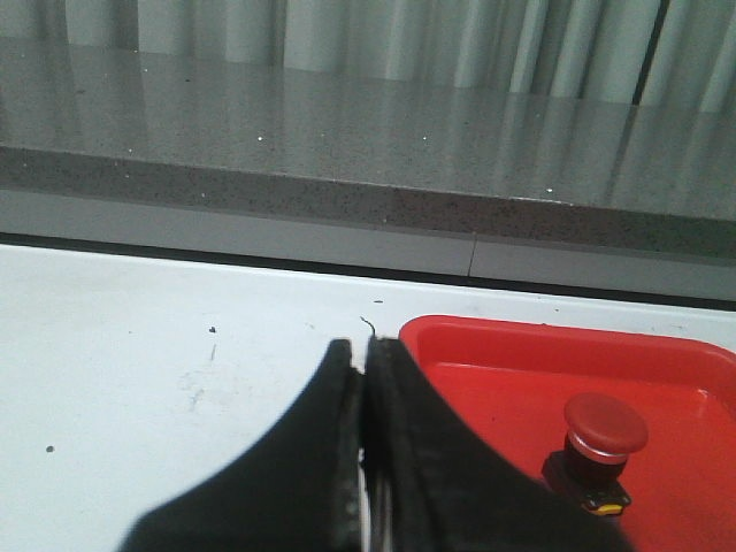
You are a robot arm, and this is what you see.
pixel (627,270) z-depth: 54.7 centimeters
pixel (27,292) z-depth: 46.6 centimeters
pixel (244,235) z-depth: 54.0 centimeters
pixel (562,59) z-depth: 111.2 centimeters
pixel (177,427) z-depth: 34.7 centimeters
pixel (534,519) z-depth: 6.1 centimeters
